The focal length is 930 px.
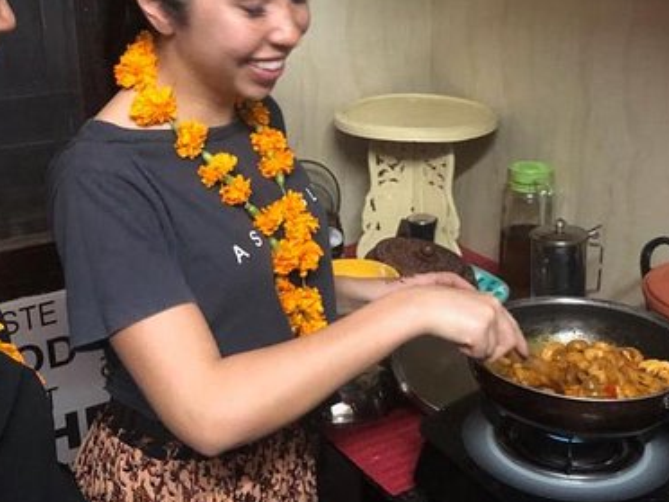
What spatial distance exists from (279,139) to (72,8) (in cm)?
56

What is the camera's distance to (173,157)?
1.01m

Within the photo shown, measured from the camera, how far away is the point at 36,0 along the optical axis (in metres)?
1.46

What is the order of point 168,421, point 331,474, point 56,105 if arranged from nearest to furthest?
point 168,421 → point 331,474 → point 56,105

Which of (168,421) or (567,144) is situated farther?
(567,144)

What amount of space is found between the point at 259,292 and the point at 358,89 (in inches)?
33.7

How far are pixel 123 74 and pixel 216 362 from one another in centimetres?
36

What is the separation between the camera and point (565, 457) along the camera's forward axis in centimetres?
106

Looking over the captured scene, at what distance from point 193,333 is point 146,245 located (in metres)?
0.10

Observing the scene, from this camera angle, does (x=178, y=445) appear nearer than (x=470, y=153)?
Yes

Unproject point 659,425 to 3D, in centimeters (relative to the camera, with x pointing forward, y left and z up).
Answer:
(103, -35, -19)

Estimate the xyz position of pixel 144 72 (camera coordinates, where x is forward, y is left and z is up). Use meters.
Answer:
(1.03, 0.21, 0.20)

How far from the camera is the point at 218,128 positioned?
1079mm

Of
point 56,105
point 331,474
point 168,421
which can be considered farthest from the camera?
point 56,105

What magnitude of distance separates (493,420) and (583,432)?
0.18m

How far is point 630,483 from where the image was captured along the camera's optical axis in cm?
104

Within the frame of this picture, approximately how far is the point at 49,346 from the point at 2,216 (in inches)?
9.4

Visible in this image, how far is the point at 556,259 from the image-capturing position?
148cm

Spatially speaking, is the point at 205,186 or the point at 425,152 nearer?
the point at 205,186

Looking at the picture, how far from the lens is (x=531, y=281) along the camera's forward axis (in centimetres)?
158

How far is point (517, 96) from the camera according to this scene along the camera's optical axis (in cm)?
168

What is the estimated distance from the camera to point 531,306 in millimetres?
1212

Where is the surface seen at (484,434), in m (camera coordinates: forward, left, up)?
(1.13, -0.18, -0.22)
